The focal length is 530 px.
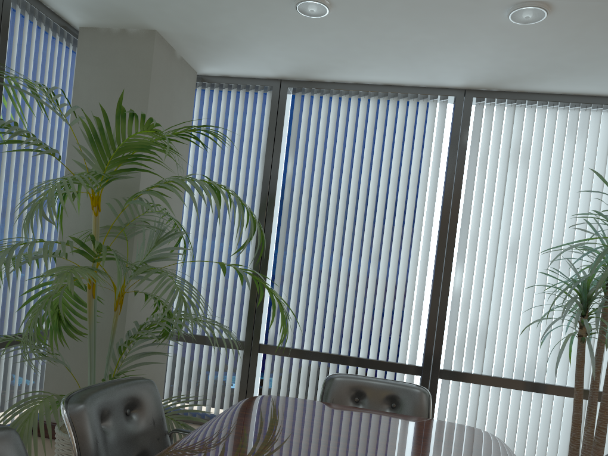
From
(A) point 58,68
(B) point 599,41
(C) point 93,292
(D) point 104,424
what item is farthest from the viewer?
(A) point 58,68

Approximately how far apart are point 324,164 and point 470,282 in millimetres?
1588

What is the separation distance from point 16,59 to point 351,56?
2.32 meters

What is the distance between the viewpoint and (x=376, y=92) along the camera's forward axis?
4.47 meters

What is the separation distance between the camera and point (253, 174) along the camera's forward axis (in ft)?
15.4

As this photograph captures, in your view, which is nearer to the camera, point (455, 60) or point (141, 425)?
point (141, 425)

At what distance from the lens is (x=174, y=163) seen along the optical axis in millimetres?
4374

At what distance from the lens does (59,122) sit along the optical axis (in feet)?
13.7

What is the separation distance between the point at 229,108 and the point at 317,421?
317 centimetres

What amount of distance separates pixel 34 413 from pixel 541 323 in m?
3.62

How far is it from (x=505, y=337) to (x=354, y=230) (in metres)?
1.52

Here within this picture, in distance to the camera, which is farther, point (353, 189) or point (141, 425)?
point (353, 189)

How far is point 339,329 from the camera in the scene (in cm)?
443

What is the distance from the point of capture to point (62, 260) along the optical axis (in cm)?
389

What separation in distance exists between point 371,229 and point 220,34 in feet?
6.18

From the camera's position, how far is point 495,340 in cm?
420

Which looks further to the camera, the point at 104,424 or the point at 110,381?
the point at 110,381

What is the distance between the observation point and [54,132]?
13.2 ft

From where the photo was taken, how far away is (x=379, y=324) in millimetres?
4368

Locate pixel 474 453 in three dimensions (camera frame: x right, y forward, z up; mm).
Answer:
(748, 2208, -985)

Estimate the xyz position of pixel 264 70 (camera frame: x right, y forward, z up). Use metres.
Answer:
(-0.32, 4.46, 1.28)

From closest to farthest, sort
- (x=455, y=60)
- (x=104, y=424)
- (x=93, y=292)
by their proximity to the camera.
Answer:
(x=104, y=424)
(x=93, y=292)
(x=455, y=60)

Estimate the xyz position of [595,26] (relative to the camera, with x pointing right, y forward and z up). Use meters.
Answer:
(1.68, 3.16, 1.15)
